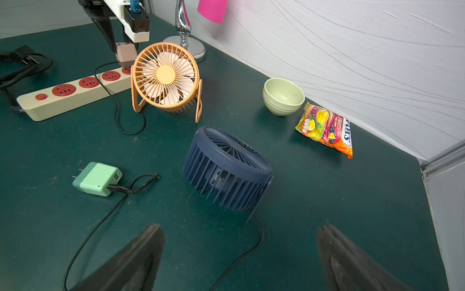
- the orange desk fan @ (165, 75) horizontal side vs hand: Left
- sideways move to the navy fan @ (226, 166): 2 cm to the left
- axial distance tip to the navy fan @ (226, 166): 11 cm
